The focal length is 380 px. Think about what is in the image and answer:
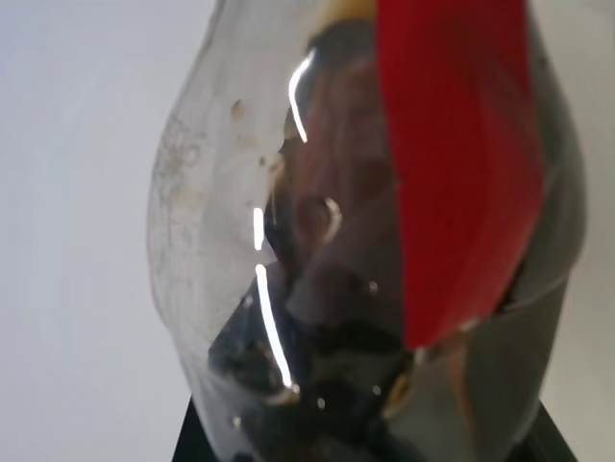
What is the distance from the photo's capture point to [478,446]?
6.6cm

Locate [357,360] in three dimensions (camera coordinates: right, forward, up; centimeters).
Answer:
(0.9, 6.8, -2.3)

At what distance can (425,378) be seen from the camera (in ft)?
0.22

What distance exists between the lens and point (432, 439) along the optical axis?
2.64 inches

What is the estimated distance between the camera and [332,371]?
0.07 m

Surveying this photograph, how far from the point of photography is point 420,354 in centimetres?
7.0

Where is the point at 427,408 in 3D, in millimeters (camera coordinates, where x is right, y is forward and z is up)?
(21, 67, -31)

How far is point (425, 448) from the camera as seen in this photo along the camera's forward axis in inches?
2.65

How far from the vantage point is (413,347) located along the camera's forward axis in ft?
0.25

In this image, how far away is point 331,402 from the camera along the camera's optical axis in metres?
0.06

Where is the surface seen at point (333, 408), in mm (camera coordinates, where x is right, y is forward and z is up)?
(4, 61, -28)

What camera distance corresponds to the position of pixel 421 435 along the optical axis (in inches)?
2.62
